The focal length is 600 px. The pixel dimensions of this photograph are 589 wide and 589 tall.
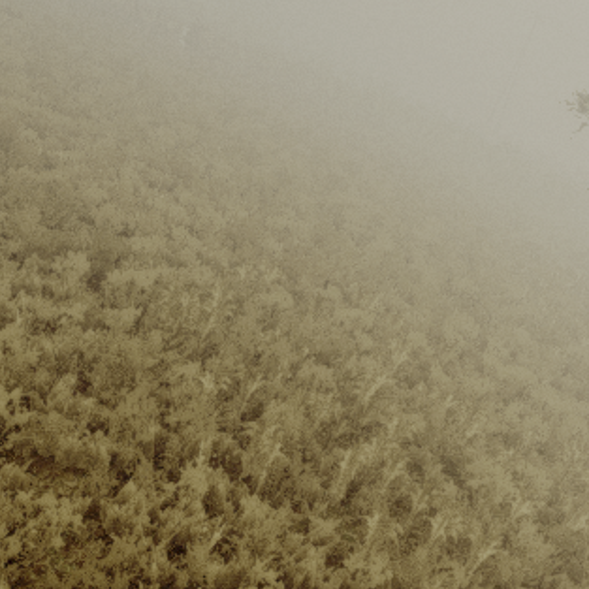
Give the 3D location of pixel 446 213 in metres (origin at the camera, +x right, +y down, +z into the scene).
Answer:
(5.27, -2.77, 19.91)

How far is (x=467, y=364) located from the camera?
10301 millimetres

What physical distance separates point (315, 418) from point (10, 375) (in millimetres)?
3176

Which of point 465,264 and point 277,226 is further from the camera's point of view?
point 465,264

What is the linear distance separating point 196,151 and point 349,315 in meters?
8.35

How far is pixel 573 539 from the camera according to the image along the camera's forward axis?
6804 mm

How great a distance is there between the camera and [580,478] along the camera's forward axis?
7752mm

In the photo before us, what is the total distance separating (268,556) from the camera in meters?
5.62

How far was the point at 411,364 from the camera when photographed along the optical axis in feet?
32.5

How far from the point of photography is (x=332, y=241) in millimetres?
12920

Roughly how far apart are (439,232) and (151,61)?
14.6 m

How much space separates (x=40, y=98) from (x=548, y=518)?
45.7 feet

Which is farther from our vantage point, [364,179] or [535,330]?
[364,179]

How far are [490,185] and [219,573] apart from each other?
2773cm

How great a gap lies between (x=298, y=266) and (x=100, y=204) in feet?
12.0

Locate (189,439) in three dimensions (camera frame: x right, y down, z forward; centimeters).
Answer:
(-104, 149, 652)

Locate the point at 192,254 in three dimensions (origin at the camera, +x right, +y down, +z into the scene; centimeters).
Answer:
(-162, -68, 1040)

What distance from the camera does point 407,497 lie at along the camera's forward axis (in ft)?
23.2

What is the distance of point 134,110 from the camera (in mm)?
17341

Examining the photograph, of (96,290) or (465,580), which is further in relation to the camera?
(96,290)

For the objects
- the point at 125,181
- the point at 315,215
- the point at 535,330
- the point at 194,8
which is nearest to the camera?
the point at 125,181

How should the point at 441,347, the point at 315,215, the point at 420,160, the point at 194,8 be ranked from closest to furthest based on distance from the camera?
the point at 441,347 < the point at 315,215 < the point at 420,160 < the point at 194,8

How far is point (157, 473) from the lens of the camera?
6032 mm
